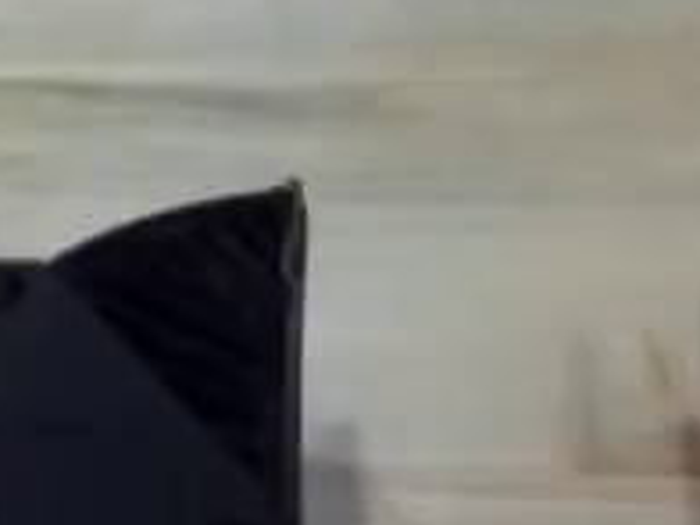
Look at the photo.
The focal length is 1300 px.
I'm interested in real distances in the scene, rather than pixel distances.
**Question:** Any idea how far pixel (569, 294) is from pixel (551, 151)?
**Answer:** That's roughly 53 millimetres.

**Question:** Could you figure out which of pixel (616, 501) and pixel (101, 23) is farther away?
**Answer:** I'd go with pixel (101, 23).

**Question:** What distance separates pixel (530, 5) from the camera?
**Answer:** 481 millimetres or so.

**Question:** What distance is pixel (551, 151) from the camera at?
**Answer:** Roughly 460 millimetres.

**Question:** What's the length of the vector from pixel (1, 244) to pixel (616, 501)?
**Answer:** Close to 224 millimetres.

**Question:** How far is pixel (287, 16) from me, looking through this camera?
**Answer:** Looks like 485 millimetres.

